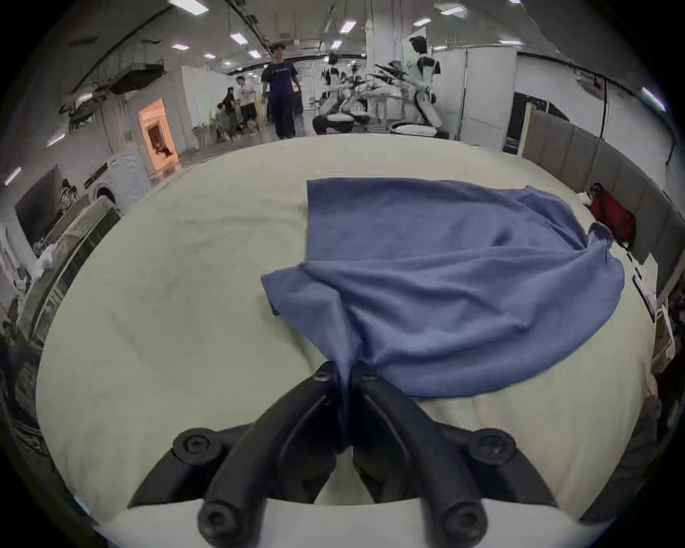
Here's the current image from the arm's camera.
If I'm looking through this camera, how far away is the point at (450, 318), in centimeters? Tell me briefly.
The distance between the lens and the point at (450, 318) is 15.7 centimeters.

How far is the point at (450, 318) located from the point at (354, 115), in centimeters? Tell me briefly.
A string stretched from the point at (450, 318) to the point at (354, 115) would measure 475.2 centimeters.

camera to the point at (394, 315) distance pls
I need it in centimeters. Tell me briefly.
The distance between the lens and the point at (394, 315) is 15.8 centimeters.

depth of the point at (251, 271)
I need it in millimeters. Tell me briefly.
The distance from the camera to the point at (251, 271) is 186 millimeters.

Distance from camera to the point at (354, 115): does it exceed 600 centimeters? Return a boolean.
false

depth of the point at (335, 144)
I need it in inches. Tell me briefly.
The z-distance from the camera to the point at (335, 144) is 22.0 inches.

